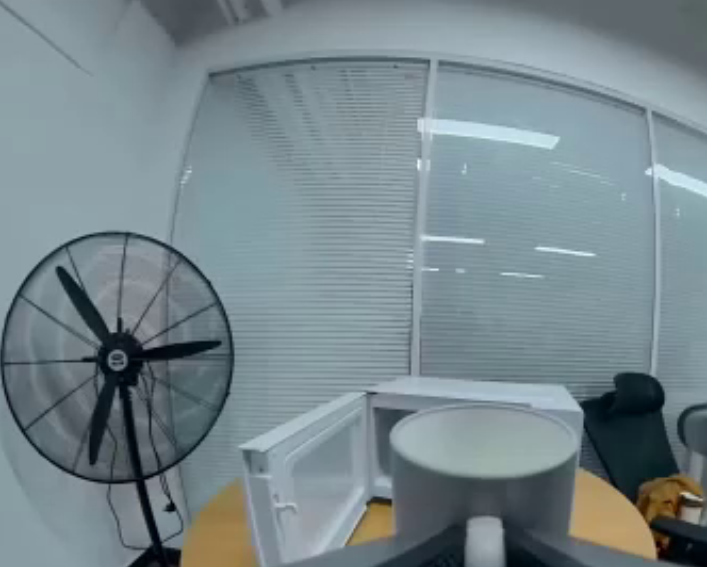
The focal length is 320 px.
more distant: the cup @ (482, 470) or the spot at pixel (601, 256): The spot at pixel (601, 256).
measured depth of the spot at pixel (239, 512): 61.9 centimeters.
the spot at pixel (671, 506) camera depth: 51.2 centimeters.
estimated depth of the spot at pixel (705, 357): 90.0 centimeters.
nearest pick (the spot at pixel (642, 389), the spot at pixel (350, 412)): The spot at pixel (350, 412).
